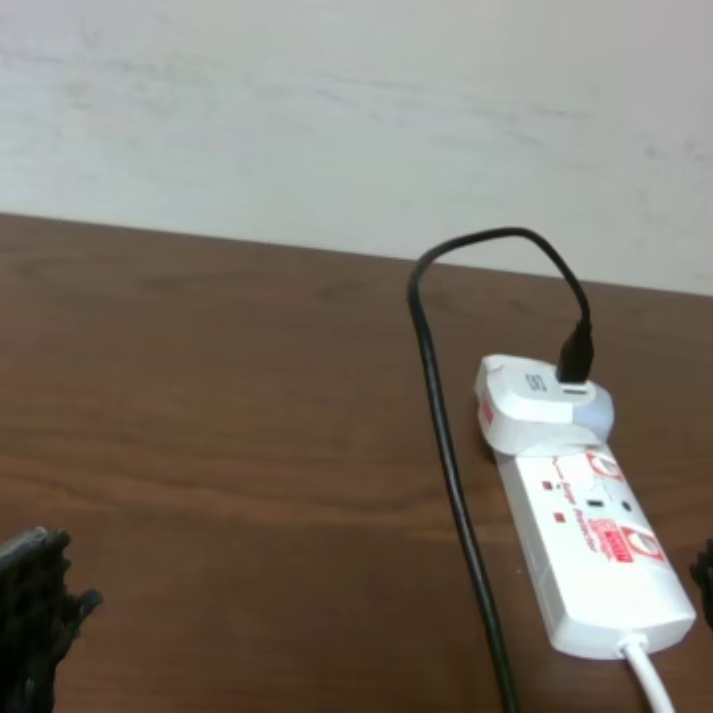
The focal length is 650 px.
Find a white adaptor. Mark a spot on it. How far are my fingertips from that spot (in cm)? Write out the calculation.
Where the fingertips would meet: pixel (371, 589), depth ≈ 9.5 cm
White adaptor: pixel (612, 601), depth ≈ 27.3 cm
Ahead = object depth - fingertip depth = 27.3 - 9.5 = 17.8 cm
Right of the fingertips ≈ 10.3 cm
Down from the fingertips ≈ 7.1 cm
Distance = √(ahead² + right² + down²) = √(17.8² + 10.3² + 7.1²) = 21.8 cm
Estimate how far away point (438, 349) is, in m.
0.48
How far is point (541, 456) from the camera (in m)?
0.35
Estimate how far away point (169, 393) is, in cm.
39.2
